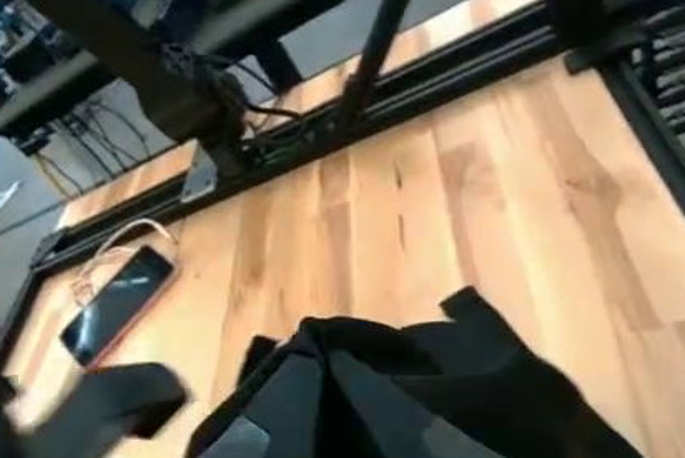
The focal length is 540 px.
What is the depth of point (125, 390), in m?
0.182
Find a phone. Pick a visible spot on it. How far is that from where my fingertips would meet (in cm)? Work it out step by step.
Where the fingertips would meet: at (325, 373), depth ≈ 11.0 cm
Phone: at (95, 330), depth ≈ 60.3 cm
Forward = object depth − fingertip depth = 60.3 − 11.0 = 49.3 cm
Right of the fingertips ≈ -21.1 cm
Down from the fingertips ≈ 3.8 cm
Distance = √(forward² + right² + down²) = √(49.3² + (-21.1)² + 3.8²) = 53.8 cm
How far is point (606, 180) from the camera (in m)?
0.391
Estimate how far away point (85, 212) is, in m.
0.861
